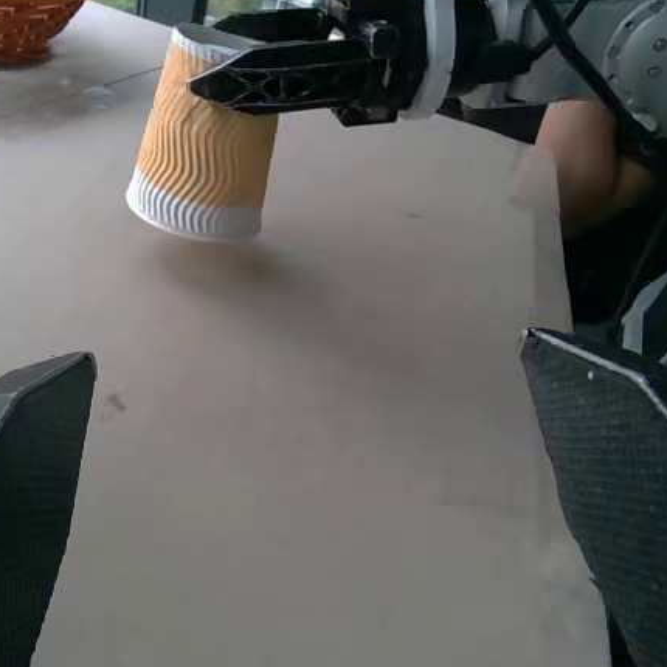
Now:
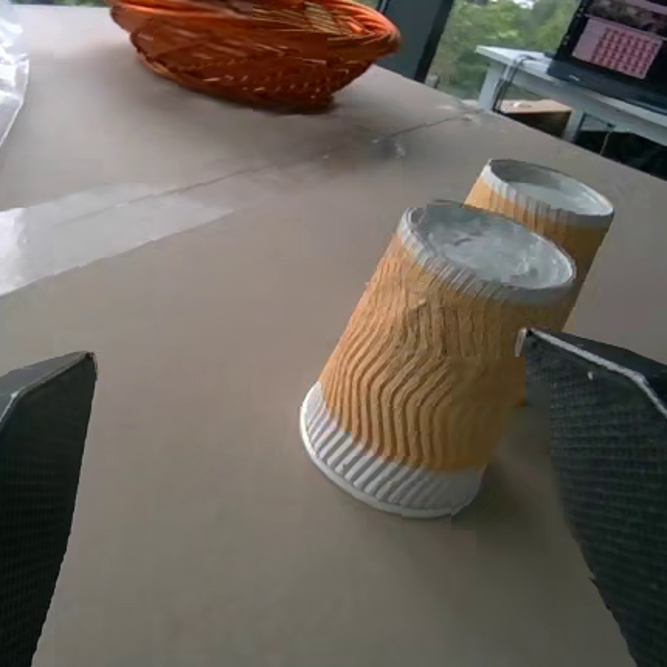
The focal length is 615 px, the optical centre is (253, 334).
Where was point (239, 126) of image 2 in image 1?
out of view
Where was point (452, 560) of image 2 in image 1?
hidden
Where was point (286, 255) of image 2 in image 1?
out of view
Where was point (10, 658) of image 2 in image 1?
on the gripper
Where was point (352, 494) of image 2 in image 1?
out of view
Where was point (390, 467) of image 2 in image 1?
out of view
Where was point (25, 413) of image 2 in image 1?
on the gripper
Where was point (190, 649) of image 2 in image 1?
out of view
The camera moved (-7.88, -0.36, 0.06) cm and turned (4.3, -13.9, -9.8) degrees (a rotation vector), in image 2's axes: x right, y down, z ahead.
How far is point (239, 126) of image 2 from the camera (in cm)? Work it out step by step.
Same point in image 1: out of view, so can't triangulate
Depth by eye ≈ 48.3 cm
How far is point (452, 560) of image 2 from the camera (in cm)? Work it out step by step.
Same point in image 1: hidden, so can't triangulate
Depth by eye ≈ 18.6 cm
